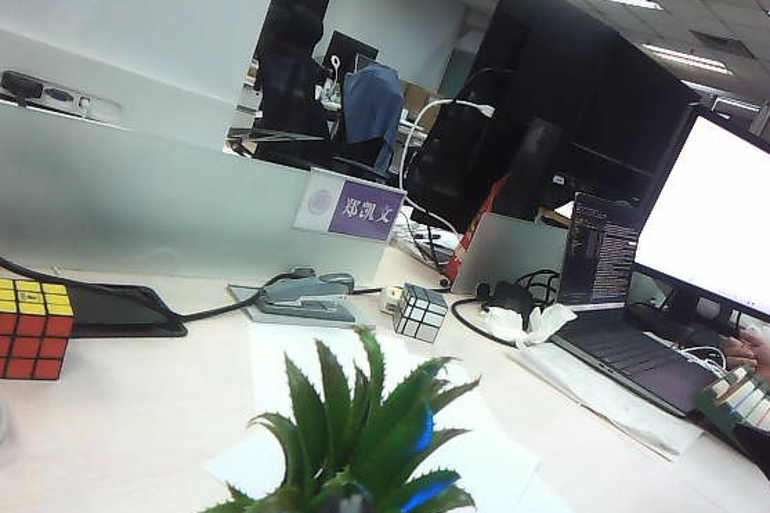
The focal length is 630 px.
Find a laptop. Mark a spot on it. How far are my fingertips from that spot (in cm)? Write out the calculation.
Where the fingertips would meet: pixel (348, 506), depth ≈ 9.5 cm
Laptop: pixel (620, 296), depth ≈ 130.8 cm
Ahead = object depth - fingertip depth = 130.8 - 9.5 = 121.3 cm
Right of the fingertips ≈ 44.6 cm
Down from the fingertips ≈ 4.9 cm
Straight-line distance = √(ahead² + right² + down²) = √(121.3² + 44.6² + 4.9²) = 129.3 cm
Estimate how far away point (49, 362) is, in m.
0.493
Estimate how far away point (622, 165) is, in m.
1.457
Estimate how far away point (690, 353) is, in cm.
132.5
